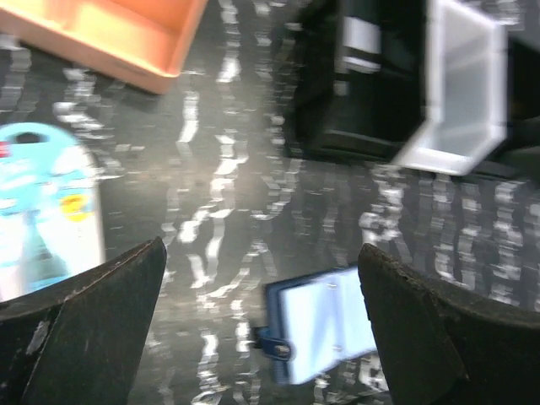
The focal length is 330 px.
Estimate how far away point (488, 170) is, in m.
0.430
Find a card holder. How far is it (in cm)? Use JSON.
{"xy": [317, 329], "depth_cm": 34.5}
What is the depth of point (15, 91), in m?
0.248
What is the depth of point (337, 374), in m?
0.370
